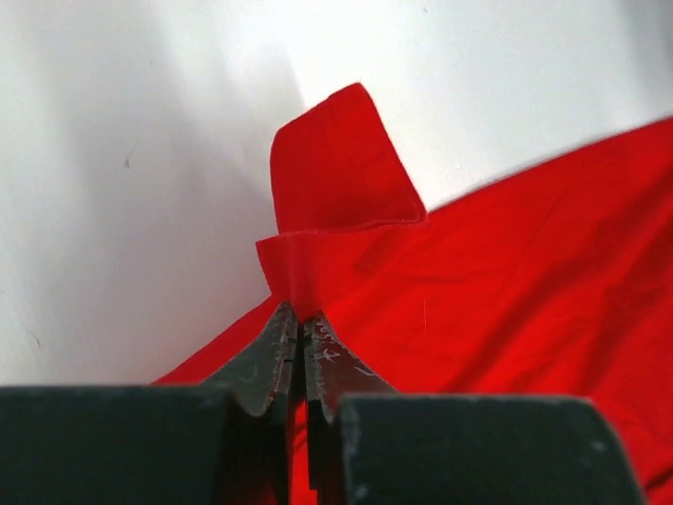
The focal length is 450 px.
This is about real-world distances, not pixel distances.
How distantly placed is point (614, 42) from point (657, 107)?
0.050m

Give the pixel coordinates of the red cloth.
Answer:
[335, 179]

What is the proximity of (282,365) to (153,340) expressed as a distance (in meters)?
0.196

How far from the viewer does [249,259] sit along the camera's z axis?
0.871 feet

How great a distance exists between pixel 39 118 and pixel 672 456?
1.476 feet

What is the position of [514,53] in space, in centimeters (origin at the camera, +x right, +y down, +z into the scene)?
(10.7, -12.1, 28.1)

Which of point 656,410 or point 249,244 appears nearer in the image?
point 249,244

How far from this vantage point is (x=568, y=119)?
289 mm

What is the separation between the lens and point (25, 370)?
0.250m

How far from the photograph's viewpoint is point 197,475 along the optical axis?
32 millimetres

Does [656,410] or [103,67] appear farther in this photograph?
[656,410]

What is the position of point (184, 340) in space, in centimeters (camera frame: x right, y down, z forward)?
(-9.1, 5.2, 26.3)

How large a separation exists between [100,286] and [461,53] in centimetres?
25.5

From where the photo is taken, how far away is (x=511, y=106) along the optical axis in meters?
0.283

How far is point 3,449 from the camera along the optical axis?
3.0 centimetres

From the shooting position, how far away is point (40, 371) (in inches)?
9.91

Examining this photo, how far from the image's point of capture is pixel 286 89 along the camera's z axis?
26.3 centimetres
